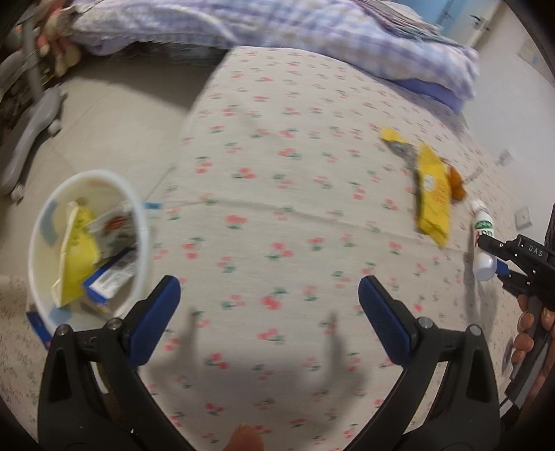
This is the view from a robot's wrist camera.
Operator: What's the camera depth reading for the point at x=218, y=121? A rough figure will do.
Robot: approx. 21 centimeters
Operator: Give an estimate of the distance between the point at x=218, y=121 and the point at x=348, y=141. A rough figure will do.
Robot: approx. 14 centimeters
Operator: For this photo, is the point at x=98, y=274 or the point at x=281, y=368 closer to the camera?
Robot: the point at x=281, y=368
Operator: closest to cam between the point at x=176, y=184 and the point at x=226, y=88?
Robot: the point at x=176, y=184
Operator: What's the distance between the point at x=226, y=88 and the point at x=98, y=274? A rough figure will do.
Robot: approx. 27 centimeters
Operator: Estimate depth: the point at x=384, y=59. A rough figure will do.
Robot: approx. 25 centimeters
